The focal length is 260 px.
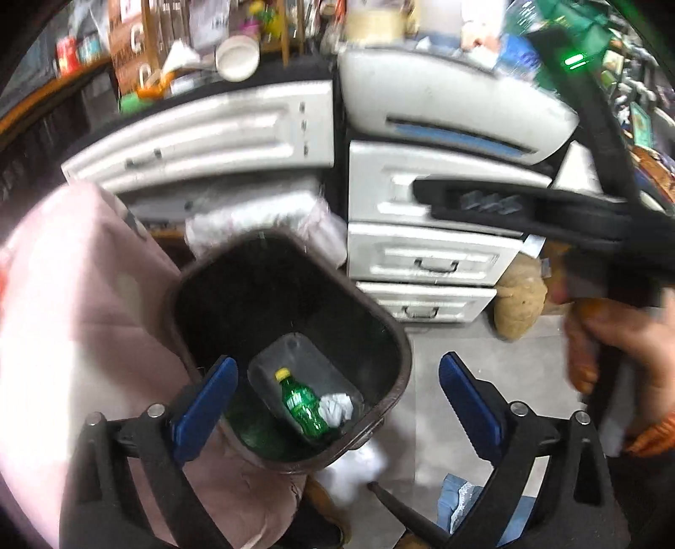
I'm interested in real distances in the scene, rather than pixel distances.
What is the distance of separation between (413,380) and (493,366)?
0.992ft

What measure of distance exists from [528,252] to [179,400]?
957 mm

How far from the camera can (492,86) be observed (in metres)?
0.235

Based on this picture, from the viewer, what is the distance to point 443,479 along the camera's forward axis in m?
0.548

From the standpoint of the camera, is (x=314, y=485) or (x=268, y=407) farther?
(x=314, y=485)

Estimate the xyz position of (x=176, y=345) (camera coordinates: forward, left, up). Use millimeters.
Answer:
(247, 184, -70)

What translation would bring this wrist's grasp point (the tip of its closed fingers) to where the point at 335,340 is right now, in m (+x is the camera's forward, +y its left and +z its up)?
(0.320, 0.006, -0.065)

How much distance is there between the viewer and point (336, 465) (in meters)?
0.594

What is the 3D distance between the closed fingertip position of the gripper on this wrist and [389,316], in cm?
15.2

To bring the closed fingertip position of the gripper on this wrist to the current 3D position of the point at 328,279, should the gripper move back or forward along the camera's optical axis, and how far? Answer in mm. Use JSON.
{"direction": "forward", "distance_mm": 187}

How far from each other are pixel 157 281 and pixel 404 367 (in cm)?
29.8

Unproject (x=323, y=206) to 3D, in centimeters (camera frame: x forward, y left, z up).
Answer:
(49.2, 3.0, 15.1)

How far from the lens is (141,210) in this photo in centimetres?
59.3

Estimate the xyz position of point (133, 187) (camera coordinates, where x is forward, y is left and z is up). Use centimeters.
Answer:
(43.0, 47.7, 22.4)

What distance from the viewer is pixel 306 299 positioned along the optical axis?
16.78 inches

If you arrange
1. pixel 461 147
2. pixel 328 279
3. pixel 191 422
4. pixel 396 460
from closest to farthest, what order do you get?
1. pixel 191 422
2. pixel 328 279
3. pixel 461 147
4. pixel 396 460

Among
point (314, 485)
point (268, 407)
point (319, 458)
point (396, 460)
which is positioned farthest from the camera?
point (396, 460)

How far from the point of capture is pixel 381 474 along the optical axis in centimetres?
57.5

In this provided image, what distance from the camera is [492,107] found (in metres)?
0.265

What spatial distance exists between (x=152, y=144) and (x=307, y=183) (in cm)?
34.4

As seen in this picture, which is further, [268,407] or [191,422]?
[268,407]

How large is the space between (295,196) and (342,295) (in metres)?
0.265

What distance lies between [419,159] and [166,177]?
0.499 metres

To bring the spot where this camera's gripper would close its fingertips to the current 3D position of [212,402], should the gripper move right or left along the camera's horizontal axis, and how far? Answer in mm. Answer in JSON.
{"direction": "left", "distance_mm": 47}

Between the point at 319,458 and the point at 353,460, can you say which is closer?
the point at 319,458

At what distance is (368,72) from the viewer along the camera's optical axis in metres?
0.262

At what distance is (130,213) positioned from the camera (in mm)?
271
